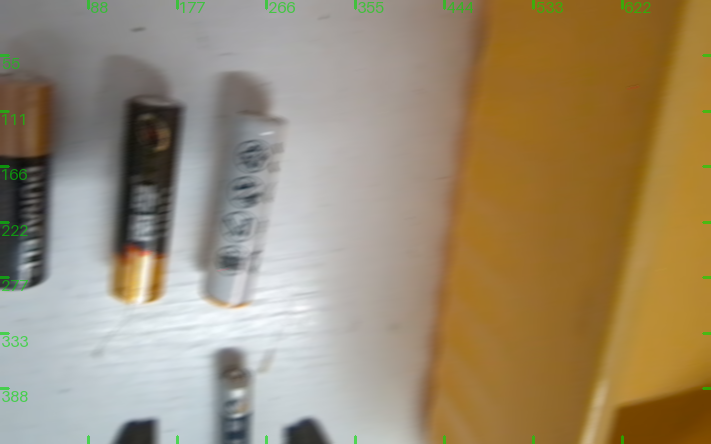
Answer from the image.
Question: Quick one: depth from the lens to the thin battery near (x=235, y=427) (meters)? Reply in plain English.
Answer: Its depth is about 0.156 metres.

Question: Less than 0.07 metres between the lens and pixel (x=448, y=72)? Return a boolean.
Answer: False

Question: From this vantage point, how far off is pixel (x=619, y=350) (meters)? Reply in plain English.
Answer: Looks like 0.114 metres.

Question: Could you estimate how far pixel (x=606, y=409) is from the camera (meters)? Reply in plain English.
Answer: Its depth is about 0.118 metres.

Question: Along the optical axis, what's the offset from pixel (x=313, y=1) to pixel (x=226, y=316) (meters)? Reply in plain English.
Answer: 0.023 metres, approximately.

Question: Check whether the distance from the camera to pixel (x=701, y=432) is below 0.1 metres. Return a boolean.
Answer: False

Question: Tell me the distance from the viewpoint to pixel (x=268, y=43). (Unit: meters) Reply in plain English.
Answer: It's roughly 0.128 metres from the lens.

